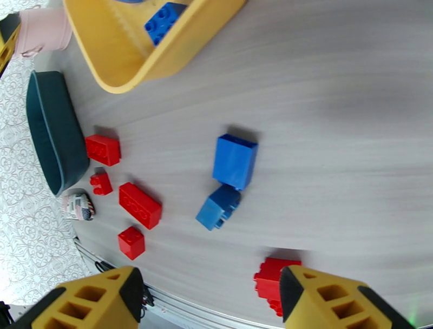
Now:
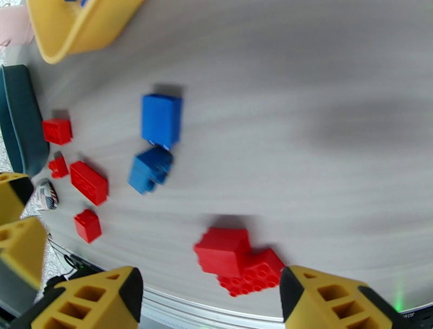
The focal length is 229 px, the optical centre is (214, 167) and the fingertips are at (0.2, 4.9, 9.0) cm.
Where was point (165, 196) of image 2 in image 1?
[228, 229]
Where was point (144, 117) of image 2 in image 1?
[217, 158]
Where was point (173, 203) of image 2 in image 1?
[235, 235]
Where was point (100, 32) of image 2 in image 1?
[171, 65]
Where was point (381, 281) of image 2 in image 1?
[400, 304]
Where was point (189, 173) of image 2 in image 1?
[256, 212]
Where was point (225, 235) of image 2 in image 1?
[282, 265]
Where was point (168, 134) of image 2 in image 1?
[243, 179]
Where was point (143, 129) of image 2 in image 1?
[215, 169]
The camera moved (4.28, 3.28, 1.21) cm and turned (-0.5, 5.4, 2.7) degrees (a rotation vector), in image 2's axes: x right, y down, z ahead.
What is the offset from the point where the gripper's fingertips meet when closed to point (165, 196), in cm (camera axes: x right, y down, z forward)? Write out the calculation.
Match in image 1: (228, 229)
Lens distortion: small
Without the rotation = (228, 229) rotated by (0.5, -5.4, -2.7) degrees = (209, 227)
Disparity in x = 209 − 165 = 44 px
Pixels from centre = 209 − 214 = -5 px
Depth = (focal length × move right − pixels from centre × move ahead) / disparity = (229 × 4.28 − (-5) × 1.21) / 44 = (980.12 − (-6.05)) / 44 = 986.17 / 44 = 22.4 cm
Right of the camera = (x − centre x) × depth / focal length = (165 − 214) × 22.4 / 229 = -4.8 cm
Down from the camera = (y − centre y) × depth / focal length = (196 − 167) × 22.4 / 229 = 2.8 cm
Offset = (right, down, depth) − fingertips = (-4.8, 2.8, 22.4) − (0.2, 4.9, 9.0) = (-5.0, -2.1, 13.4) cm
Between the fingers? no
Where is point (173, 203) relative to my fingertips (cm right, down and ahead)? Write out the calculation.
Match in image 1: (235, 235)
Lens distortion: small
Without the rotation = (235, 235) rotated by (0.5, -5.4, -2.7) degrees = (216, 232)
Disparity in x = 216 − 173 = 43 px
Pixels from centre = 216 − 214 = 2 px
Depth = (focal length × move right − pixels from centre × move ahead) / disparity = (229 × 4.28 − 2 × 1.21) / 43 = (980.12 − 2.42) / 43 = 977.7 / 43 = 22.7 cm
Right of the camera = (x − centre x) × depth / focal length = (173 − 214) × 22.7 / 229 = -4.1 cm
Down from the camera = (y − centre y) × depth / focal length = (203 − 167) × 22.7 / 229 = 3.6 cm
Offset = (right, down, depth) − fingertips = (-4.1, 3.6, 22.7) − (0.2, 4.9, 9.0) = (-4.3, -1.3, 13.7) cm
Between the fingers? no
